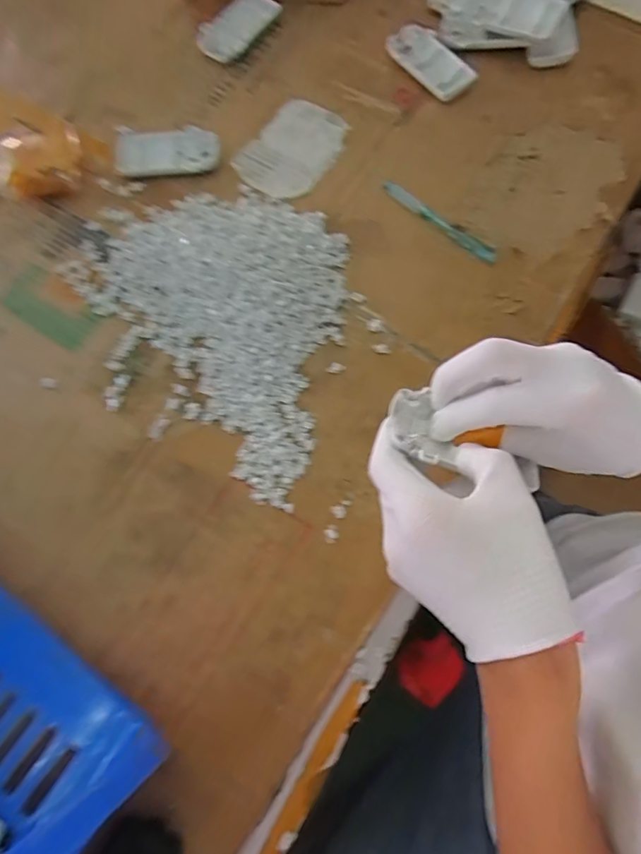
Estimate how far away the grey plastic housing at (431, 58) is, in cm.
53.1
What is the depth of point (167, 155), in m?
0.50
